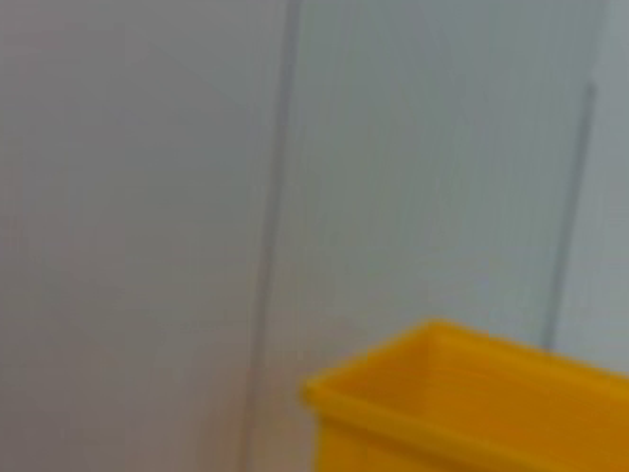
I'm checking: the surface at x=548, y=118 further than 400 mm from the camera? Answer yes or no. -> Yes
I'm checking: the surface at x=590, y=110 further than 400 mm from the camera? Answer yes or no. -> Yes
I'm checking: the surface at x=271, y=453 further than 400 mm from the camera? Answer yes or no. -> Yes
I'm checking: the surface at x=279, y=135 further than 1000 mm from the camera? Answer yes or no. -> No
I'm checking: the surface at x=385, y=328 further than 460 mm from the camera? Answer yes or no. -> Yes
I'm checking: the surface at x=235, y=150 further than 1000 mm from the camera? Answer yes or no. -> No
